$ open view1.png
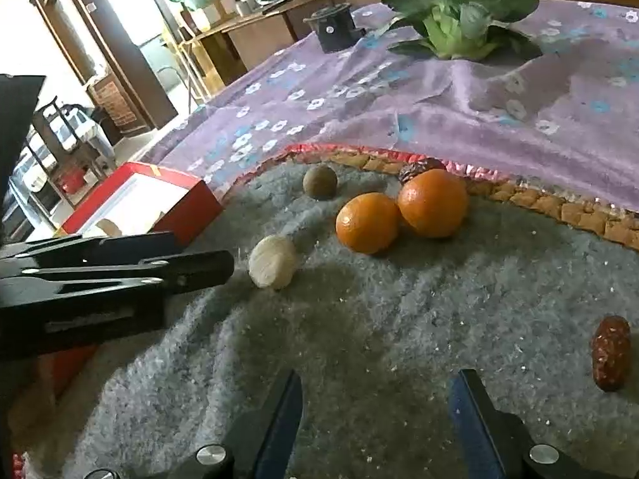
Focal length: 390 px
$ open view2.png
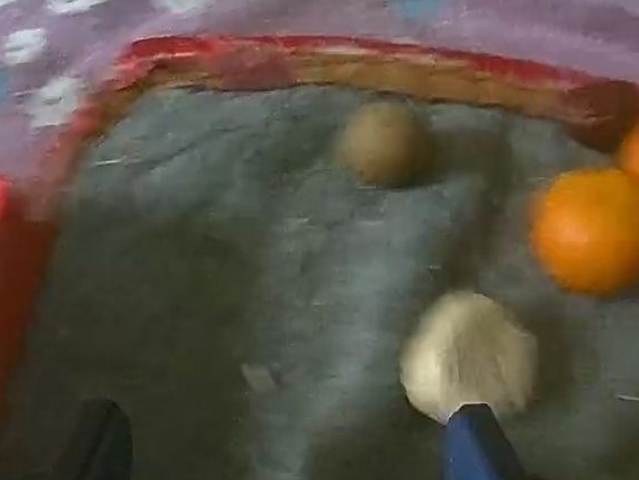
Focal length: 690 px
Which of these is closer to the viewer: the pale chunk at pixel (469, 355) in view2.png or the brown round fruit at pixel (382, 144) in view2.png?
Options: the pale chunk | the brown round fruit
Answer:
the pale chunk
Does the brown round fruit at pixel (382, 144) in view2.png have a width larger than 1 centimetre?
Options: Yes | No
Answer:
Yes
